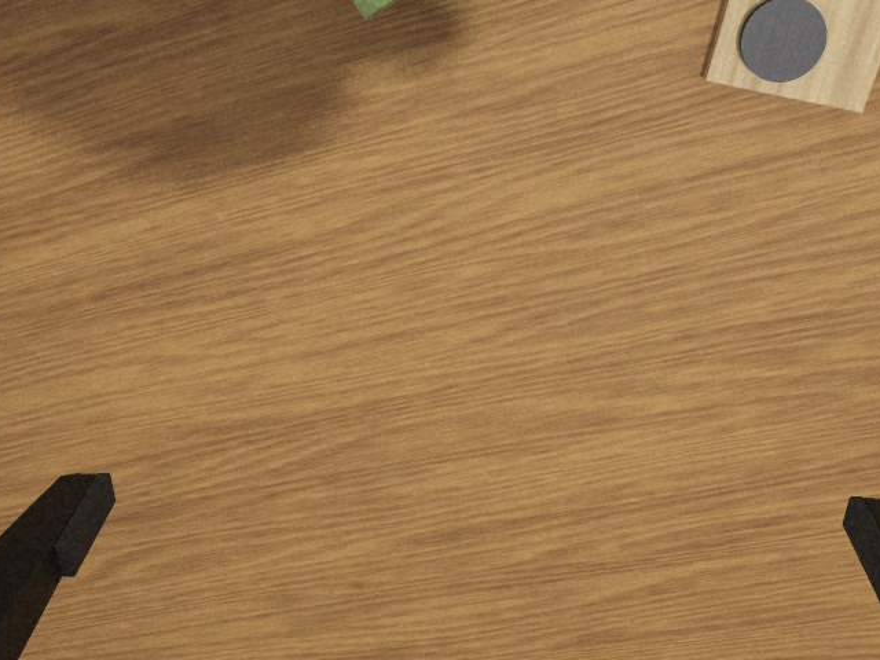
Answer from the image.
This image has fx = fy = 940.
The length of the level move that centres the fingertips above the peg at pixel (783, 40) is 0.09 m.
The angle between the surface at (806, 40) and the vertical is 90°.
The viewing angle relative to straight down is 26°.
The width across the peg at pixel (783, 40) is 0.03 m.
